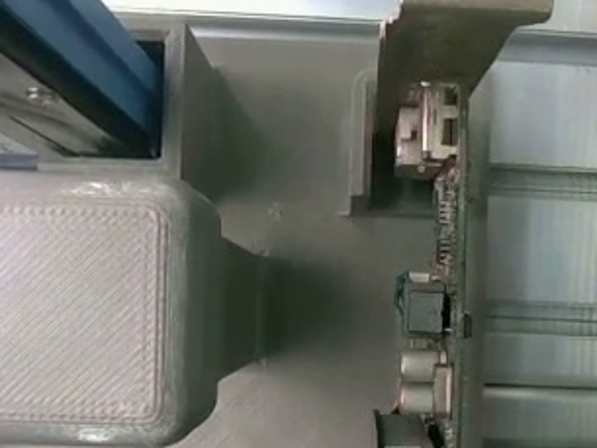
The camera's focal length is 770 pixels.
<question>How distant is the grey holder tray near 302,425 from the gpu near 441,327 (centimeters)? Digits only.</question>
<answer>8.2</answer>
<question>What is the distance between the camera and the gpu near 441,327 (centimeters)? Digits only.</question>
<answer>14.9</answer>
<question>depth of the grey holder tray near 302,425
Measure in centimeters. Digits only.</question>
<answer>21.7</answer>
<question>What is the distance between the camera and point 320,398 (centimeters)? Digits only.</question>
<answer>21.8</answer>
